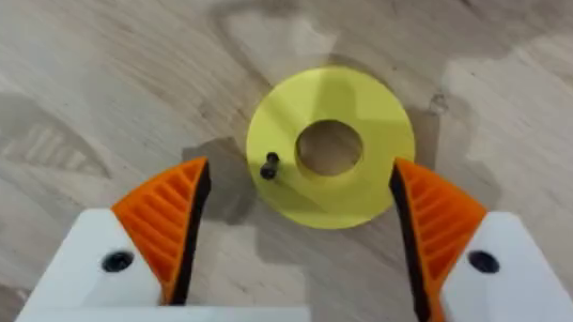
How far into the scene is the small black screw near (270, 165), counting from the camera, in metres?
0.207 m

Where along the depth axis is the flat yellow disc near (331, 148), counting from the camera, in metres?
0.223 m

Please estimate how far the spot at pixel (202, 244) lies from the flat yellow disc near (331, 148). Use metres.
0.105 m

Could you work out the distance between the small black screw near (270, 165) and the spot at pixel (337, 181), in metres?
0.039 m

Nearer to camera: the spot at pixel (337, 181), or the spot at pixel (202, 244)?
the spot at pixel (337, 181)

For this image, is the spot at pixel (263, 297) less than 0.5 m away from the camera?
yep

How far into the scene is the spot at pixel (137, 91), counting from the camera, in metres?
0.227 m

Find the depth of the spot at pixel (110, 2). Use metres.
0.214 m

